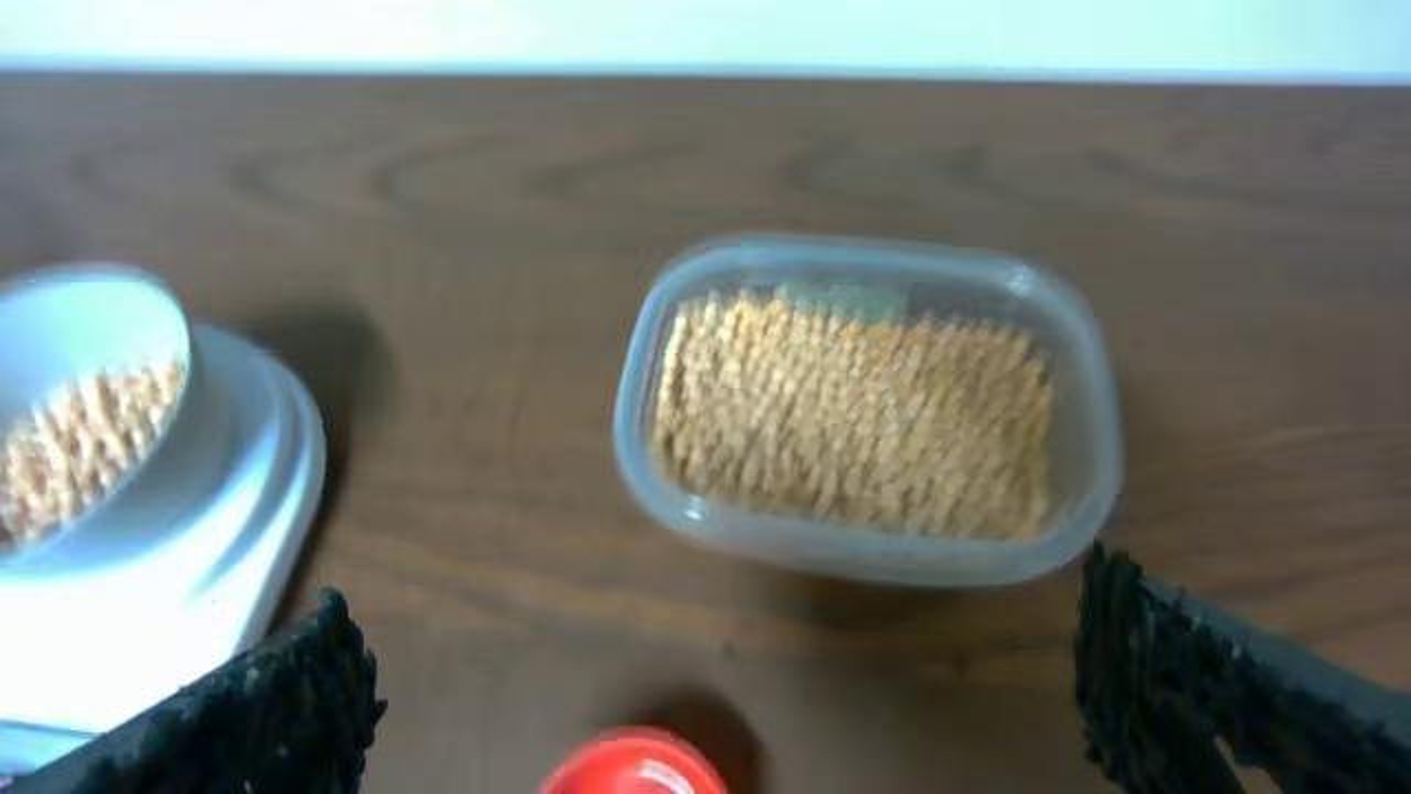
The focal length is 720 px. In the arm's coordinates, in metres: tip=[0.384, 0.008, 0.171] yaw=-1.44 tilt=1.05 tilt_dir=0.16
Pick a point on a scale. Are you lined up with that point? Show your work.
Scale: pixel (120, 627)
Going straight down, the gripper lands: below the image
Gap right in the image ≈ -0.217 m
Gap up in the image ≈ 0.052 m
Image right, in the arm's axes = (cos(yaw), sin(yaw)) = (cos(-1.44), sin(-1.44)) = (0.130, -0.991)
Image up, in the arm's axes = (-sin(yaw), cos(yaw)) = (0.991, 0.130)
Move = gap right × image right + gap up × image up = -0.217 × (0.130, -0.991) + 0.052 × (0.991, 0.130) = (0.023, 0.222) m
Target = tip + move = (0.384, 0.008) + (0.023, 0.222) = (0.407, 0.230) m
Distance to move = √(0.023² + 0.222²) = 0.223 m
Lined up (within 0.02 m)? 0.223 ≥ 0.02, so no
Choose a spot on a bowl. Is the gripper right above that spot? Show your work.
Bowl: pixel (949, 283)
Going straight down, the gripper lands: below the image
Gap right in the image ≈ 0.087 m
Gap up in the image ≈ 0.162 m
Image right, in the arm's axes = (cos(yaw), sin(yaw)) = (cos(-1.44), sin(-1.44)) = (0.130, -0.991)
Image up, in the arm's axes = (-sin(yaw), cos(yaw)) = (0.991, 0.130)
Move = gap right × image right + gap up × image up = 0.087 × (0.130, -0.991) + 0.162 × (0.991, 0.130) = (0.172, -0.065) m
Target = tip + move = (0.384, 0.008) + (0.172, -0.065) = (0.556, -0.057) m
Distance to move = √(0.172² + (-0.065)²) = 0.184 m
Lined up (within 0.02 m)? 0.184 ≥ 0.02, so no
